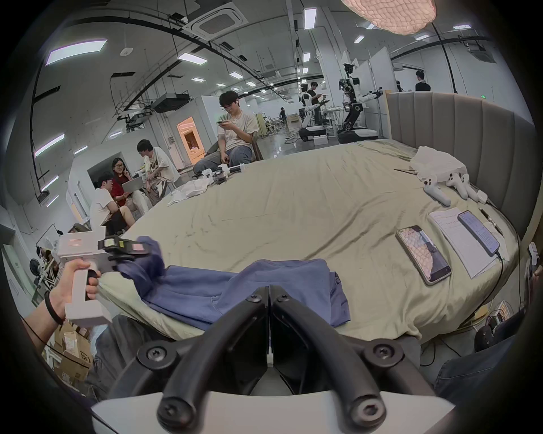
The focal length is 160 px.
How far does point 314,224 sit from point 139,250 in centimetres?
43.2

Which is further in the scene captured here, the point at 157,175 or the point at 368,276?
the point at 157,175

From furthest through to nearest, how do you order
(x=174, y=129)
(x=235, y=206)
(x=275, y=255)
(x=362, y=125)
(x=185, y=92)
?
(x=174, y=129) > (x=185, y=92) > (x=362, y=125) > (x=235, y=206) > (x=275, y=255)

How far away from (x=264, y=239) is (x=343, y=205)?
24.7 cm

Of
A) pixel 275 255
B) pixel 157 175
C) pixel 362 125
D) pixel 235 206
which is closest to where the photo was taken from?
pixel 275 255

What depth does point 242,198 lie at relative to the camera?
0.668 m

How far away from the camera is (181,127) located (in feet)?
20.317

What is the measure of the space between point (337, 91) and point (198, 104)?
19.156 ft

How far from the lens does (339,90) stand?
13.450 feet

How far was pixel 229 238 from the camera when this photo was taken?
1.504 feet

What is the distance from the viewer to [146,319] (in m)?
0.279

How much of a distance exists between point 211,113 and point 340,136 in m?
6.366

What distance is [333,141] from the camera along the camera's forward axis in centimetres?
318.9

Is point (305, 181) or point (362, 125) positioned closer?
point (305, 181)

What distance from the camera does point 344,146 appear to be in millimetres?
982

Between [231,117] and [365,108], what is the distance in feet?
11.501

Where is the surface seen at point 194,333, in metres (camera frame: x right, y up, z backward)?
(-0.150, -0.226, -0.236)

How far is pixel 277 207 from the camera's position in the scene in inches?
20.83

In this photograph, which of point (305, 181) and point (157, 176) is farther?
point (157, 176)

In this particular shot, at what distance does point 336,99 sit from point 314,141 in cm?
297.7

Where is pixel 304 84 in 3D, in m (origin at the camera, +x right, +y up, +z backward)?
(0.851, 3.431, -3.160)

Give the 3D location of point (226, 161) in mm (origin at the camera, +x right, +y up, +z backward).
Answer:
(-452, 562, -1514)

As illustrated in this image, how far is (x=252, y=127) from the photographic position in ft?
5.253
